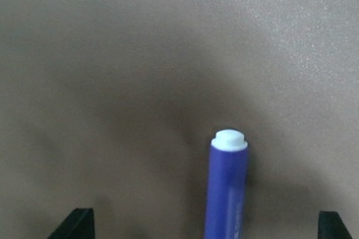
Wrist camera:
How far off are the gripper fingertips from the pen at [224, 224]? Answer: 8 mm.
